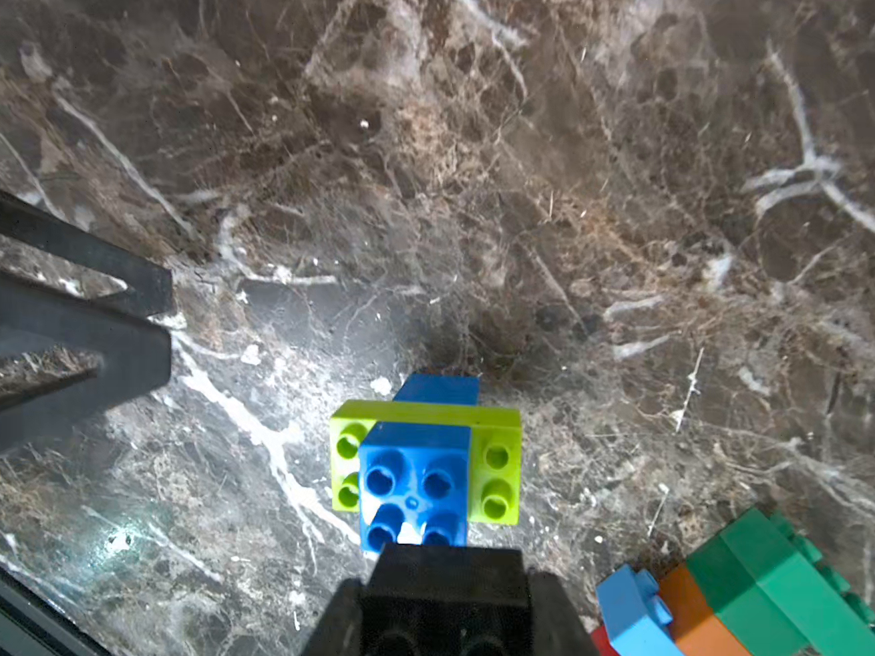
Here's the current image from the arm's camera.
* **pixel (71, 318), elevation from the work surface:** 100 millimeters
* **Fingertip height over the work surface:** 112 millimeters
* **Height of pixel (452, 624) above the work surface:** 122 millimeters
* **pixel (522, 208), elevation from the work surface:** 0 millimeters
